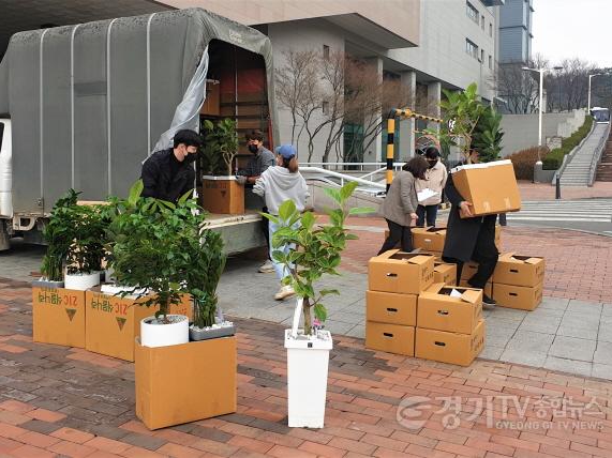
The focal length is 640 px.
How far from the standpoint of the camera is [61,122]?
8.59 meters

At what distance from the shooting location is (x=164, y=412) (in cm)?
387

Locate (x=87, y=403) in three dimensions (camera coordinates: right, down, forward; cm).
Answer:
(-146, 117, 429)

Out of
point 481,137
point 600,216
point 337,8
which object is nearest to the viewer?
point 481,137

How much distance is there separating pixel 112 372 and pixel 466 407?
2.61 meters

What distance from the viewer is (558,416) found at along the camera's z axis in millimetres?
4232

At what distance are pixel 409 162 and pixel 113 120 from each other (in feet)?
12.3

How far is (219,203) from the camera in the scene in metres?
9.41

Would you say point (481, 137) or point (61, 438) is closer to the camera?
point (61, 438)

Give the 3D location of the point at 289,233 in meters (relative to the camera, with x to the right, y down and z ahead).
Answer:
(-0.10, 0.03, 3.94)

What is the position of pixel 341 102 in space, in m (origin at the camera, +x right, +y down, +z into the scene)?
(1.67, -6.00, 30.29)

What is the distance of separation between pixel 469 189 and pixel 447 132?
2.56 m

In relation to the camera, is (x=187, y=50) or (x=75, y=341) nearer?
(x=75, y=341)

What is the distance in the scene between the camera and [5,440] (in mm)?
3720

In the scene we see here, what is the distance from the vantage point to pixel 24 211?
9.13 metres

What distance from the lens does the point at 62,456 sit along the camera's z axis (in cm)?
353

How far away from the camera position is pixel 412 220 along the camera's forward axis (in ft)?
25.9

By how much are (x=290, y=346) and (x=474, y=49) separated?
62913mm

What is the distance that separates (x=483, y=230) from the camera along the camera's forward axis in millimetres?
6777

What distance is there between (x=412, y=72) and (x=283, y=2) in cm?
1929

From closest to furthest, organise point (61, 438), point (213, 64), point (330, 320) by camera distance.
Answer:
1. point (61, 438)
2. point (330, 320)
3. point (213, 64)

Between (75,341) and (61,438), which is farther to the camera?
(75,341)

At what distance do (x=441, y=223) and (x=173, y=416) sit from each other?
40.0ft
